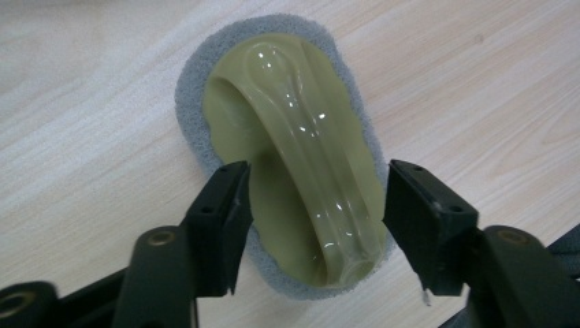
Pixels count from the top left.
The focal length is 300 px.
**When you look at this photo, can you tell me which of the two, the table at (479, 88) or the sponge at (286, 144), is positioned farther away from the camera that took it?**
The table, I'd say.

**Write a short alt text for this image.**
A grey scrubbing sponge with a glossy olive-green handle lies on a pale wood-grain surface between two black gripper fingers.

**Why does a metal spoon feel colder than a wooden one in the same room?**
Metal conducts heat away from your hand faster than wood does.

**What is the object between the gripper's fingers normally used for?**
It is normally used for scrubbing and cleaning surfaces.

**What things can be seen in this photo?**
A handled scrubbing sponge, a wood-grain surface and black gripper fingers.

